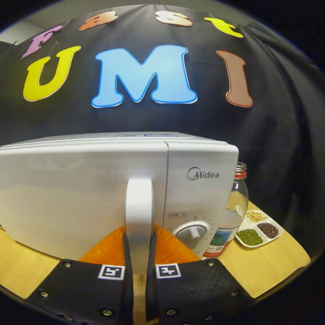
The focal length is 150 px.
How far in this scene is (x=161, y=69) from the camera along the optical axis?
398mm

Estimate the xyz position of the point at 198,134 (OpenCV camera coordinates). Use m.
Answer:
(0.115, -0.102, 0.459)

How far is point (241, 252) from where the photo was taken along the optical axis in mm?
215

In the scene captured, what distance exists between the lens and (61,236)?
0.126 meters

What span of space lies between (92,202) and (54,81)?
0.604 meters

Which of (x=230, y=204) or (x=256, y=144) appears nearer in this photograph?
(x=230, y=204)

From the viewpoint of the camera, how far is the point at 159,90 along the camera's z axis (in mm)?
416

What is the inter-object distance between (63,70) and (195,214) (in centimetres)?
66.9

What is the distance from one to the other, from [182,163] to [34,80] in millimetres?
735

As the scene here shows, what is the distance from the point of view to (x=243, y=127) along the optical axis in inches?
18.21

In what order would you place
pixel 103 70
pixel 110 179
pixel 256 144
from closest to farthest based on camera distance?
1. pixel 110 179
2. pixel 103 70
3. pixel 256 144

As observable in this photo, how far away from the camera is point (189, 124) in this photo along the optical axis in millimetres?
450

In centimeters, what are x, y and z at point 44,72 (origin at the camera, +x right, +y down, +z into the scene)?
(-47.5, -46.2, 35.6)

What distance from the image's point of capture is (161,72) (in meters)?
0.401

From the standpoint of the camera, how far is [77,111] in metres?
0.419

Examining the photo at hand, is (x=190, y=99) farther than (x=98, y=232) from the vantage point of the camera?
Yes

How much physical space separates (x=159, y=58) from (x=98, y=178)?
0.513 m
